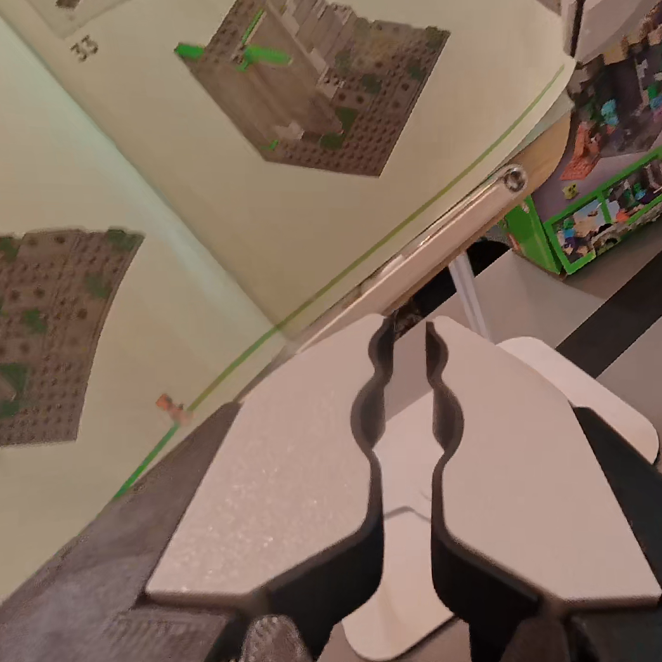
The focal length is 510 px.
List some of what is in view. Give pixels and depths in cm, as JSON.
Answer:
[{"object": "open instruction booklet", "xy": [214, 118], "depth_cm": 23.5}, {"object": "lego box", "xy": [642, 158], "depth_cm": 40.1}]

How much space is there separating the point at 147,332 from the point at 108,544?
0.497ft

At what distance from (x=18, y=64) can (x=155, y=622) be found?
226 mm

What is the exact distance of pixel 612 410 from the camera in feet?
1.01

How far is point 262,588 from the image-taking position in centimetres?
6.4

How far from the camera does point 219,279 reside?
8.90 inches

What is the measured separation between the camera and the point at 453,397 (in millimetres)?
94

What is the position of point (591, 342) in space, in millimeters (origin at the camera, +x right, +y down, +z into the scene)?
(202, 11, 365)

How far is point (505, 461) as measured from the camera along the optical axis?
3.08 inches

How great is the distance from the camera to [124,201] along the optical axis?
0.720 ft

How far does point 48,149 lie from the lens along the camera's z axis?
8.50 inches

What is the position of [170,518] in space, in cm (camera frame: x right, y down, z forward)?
(-2.2, 2.7, 7.5)

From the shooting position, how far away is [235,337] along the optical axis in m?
0.22
